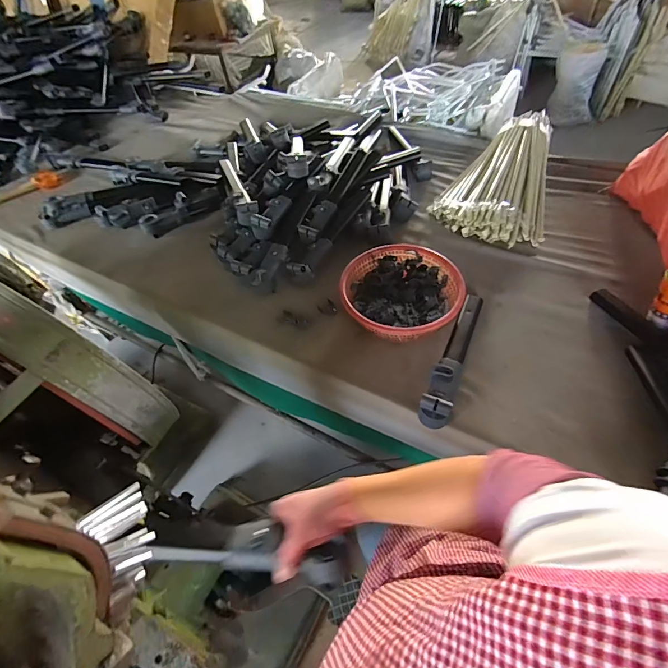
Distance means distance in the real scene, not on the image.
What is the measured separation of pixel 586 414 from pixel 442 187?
96.1 centimetres

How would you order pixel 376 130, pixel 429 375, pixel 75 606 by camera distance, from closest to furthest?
pixel 75 606 → pixel 429 375 → pixel 376 130

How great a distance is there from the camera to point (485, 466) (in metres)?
0.362

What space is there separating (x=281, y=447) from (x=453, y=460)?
1279 mm

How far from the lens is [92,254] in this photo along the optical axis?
129.3 cm

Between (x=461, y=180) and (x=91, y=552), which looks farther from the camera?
(x=461, y=180)

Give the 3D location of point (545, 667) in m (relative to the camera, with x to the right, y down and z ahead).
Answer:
(0.095, 0.149, 0.154)

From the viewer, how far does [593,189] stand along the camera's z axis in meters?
1.225

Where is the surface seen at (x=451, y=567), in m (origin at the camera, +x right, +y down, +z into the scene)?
(0.130, 0.257, 0.386)

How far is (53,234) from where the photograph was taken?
1383 millimetres

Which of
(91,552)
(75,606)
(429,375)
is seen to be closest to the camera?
(75,606)

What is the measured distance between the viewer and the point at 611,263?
984mm

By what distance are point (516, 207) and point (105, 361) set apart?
3.780 feet

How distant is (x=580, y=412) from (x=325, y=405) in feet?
1.974

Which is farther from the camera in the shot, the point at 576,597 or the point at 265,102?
the point at 265,102

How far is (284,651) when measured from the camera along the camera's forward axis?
43.00 inches

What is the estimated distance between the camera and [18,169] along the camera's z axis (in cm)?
164.2

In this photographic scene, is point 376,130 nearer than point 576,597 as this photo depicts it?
No

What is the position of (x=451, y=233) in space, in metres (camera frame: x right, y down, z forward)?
(0.381, -0.324, 1.145)

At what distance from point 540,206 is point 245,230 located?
949mm

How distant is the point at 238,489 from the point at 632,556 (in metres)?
1.488

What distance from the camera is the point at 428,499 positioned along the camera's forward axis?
383 millimetres

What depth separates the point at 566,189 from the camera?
1.297 meters
